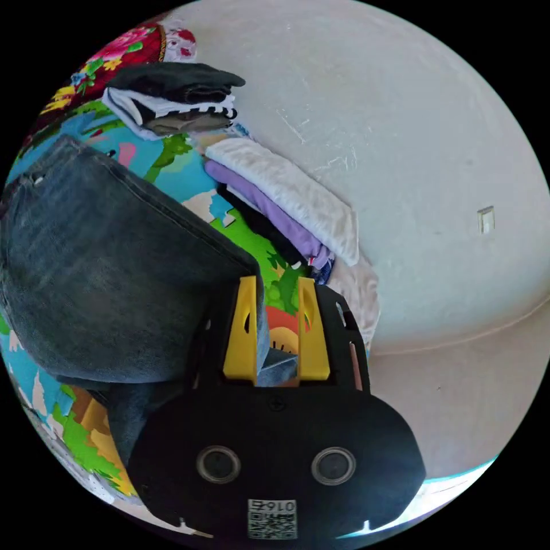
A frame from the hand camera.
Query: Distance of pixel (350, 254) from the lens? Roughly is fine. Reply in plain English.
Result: Approximately 40 cm.
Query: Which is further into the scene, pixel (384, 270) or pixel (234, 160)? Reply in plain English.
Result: That's pixel (384, 270).
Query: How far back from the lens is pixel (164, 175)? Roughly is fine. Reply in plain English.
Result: 26 cm or so.
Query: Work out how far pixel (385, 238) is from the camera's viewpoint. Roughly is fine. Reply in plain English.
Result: It's roughly 59 cm from the lens.
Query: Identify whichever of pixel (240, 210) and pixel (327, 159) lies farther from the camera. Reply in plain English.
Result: Pixel (327, 159), I'd say.
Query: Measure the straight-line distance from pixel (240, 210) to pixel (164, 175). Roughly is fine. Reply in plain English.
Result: I'd say 20 cm.
